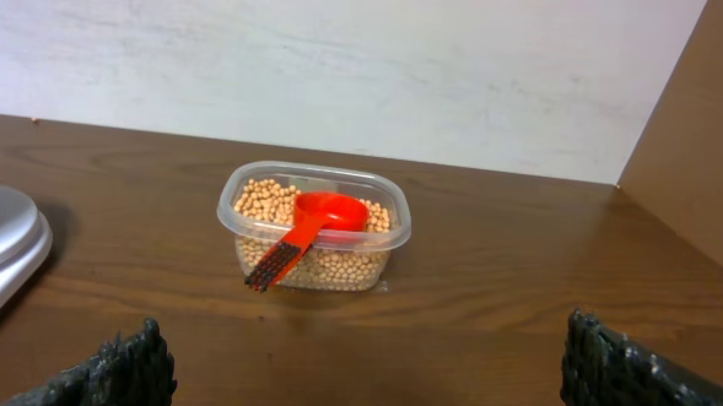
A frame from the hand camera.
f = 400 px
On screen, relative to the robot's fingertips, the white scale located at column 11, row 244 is higher.
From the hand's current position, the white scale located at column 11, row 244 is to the left.
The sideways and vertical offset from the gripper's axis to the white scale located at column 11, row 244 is 25.4 centimetres left and 6.6 centimetres down.
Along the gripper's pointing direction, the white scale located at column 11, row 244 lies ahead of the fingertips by 18.0 centimetres.
